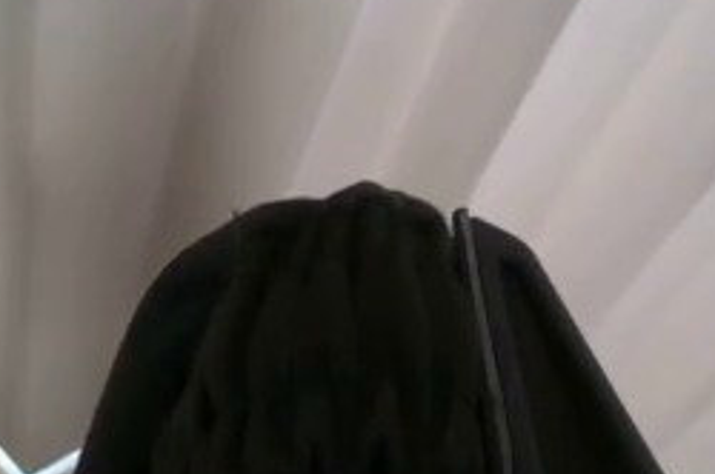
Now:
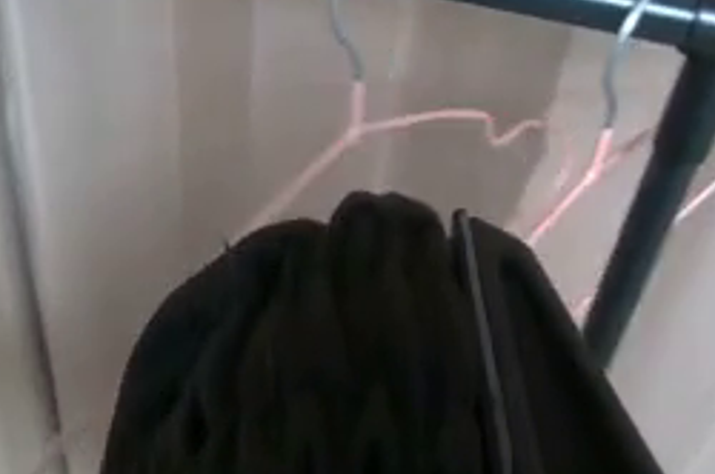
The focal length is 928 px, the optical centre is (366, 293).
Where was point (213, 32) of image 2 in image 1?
out of view
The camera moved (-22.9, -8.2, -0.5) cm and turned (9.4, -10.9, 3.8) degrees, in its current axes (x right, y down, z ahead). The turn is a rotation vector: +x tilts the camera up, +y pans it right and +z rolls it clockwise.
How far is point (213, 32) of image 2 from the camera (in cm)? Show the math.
Same point in image 1: out of view, so can't triangulate
Depth by eye ≈ 66.5 cm
